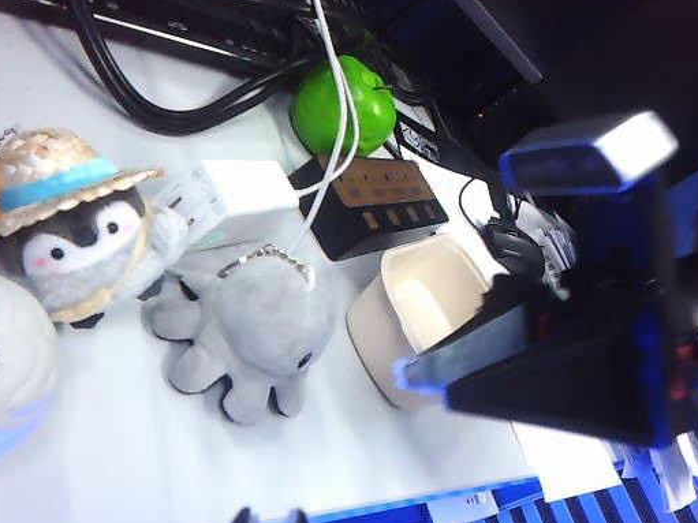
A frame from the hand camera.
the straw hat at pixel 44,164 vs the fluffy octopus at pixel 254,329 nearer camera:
straw hat
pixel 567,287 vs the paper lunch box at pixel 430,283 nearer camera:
pixel 567,287
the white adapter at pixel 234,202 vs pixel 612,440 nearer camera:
pixel 612,440
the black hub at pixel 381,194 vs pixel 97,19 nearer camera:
pixel 97,19
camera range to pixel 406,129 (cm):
73.1
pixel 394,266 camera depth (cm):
41.7
